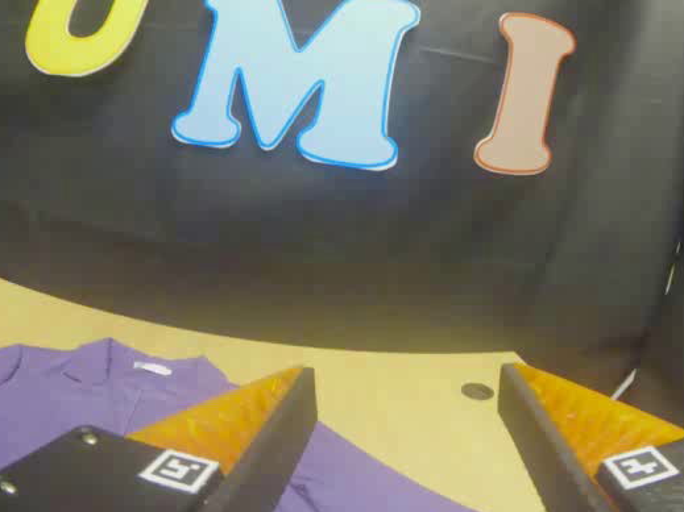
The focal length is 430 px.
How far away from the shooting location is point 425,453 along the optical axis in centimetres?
46.1

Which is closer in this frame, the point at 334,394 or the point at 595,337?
the point at 334,394

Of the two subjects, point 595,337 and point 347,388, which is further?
point 595,337

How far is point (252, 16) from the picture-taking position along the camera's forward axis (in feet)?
1.829

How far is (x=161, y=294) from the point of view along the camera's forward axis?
0.691m

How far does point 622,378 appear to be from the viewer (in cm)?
76.8

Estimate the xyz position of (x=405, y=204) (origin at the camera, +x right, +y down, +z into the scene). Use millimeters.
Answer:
(99, -90, 651)

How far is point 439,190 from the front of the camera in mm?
647

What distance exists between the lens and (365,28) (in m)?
0.556

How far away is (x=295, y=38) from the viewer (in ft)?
1.859

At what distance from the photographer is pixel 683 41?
516 mm

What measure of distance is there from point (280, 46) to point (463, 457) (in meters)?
0.695

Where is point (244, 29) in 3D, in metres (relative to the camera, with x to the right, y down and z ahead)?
(-0.169, -0.389, 0.563)

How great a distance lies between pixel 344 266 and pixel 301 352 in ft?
0.575

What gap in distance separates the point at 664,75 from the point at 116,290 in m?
1.112

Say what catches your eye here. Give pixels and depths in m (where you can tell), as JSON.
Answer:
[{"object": "garment", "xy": [79, 399]}, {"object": "tabletop", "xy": [409, 406], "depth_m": 0.559}]

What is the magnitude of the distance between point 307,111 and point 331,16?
7.02 inches
